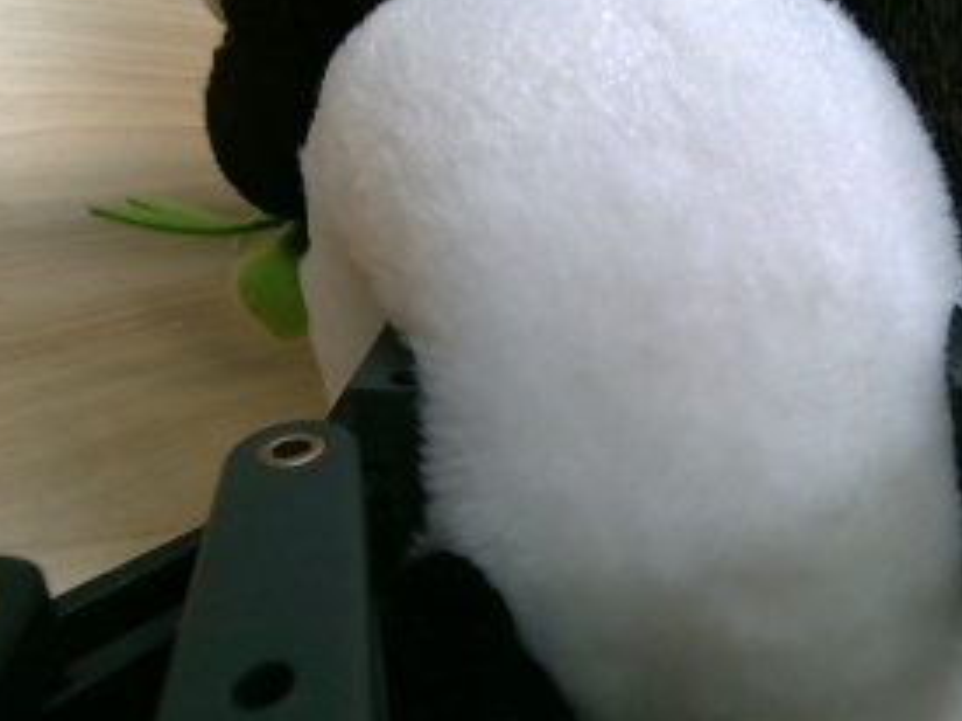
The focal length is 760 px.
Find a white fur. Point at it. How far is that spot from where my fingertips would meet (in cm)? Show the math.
Where the fingertips would meet: pixel (655, 321), depth ~ 11.2 cm
White fur: pixel (627, 180), depth ~ 7.7 cm
Forward = object depth - fingertip depth = 7.7 - 11.2 = -3.5 cm
Right of the fingertips ~ -0.6 cm
Down from the fingertips ~ -1.5 cm
Total distance = sqrt(forward**2 + right**2 + down**2) = sqrt((-3.5)**2 + (-0.6)**2 + (-1.5)**2) = 3.9 cm
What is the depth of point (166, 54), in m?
0.26
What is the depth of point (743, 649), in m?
0.07
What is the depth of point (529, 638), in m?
0.08
